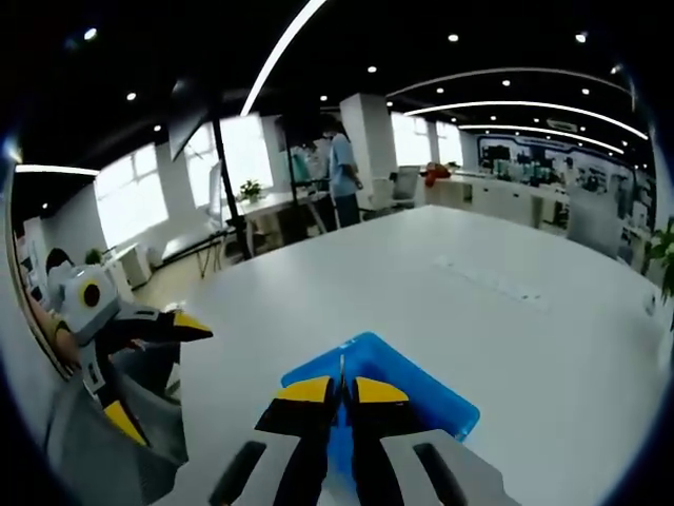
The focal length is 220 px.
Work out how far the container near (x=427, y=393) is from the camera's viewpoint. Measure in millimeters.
188
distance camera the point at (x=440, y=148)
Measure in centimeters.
483.7
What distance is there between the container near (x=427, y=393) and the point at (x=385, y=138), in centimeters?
414.1
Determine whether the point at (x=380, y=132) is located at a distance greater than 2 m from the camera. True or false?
true
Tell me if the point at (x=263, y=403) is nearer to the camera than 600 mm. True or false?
true
